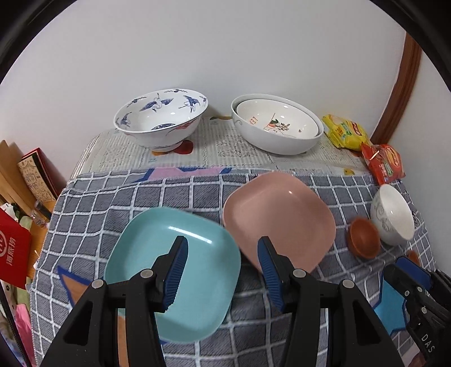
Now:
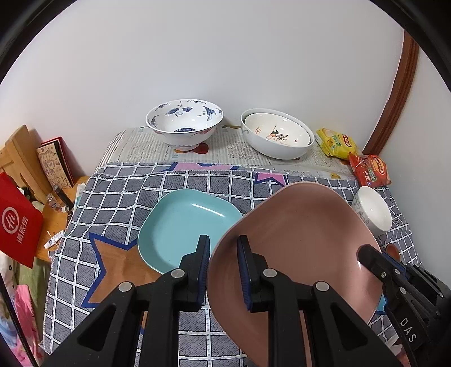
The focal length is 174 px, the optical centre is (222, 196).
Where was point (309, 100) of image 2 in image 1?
[311, 82]
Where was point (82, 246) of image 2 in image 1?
[53, 282]
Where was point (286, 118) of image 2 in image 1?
[287, 104]
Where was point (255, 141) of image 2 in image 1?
[251, 134]
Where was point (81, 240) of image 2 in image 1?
[51, 275]
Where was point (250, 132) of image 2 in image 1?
[243, 122]
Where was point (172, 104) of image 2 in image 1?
[148, 98]
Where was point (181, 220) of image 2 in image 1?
[156, 250]
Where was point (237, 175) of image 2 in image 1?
[229, 180]
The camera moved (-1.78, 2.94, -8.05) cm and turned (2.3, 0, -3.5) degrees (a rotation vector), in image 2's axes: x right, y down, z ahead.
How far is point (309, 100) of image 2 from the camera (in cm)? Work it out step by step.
Match in image 1: (311, 82)
Lens distortion: too large to triangulate
Estimated depth ≈ 43.7 cm
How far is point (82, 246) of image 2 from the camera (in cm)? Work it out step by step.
Match in image 1: (53, 282)
Lens distortion: too large to triangulate
Estimated depth ≈ 20.5 cm
